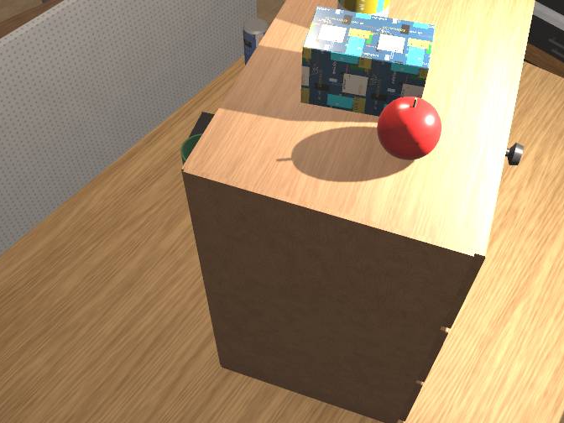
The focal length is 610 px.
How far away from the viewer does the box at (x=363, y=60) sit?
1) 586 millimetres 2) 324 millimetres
1) 586 millimetres
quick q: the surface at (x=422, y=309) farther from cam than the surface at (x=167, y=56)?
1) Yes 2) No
2) No
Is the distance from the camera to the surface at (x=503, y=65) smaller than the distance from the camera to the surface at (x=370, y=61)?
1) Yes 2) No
2) No
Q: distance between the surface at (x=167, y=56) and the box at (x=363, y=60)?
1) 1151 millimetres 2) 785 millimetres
1) 1151 millimetres
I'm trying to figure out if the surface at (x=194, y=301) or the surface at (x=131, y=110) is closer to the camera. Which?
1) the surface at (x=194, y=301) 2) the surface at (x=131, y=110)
1) the surface at (x=194, y=301)
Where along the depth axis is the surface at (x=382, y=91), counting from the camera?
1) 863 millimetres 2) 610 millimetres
2) 610 millimetres
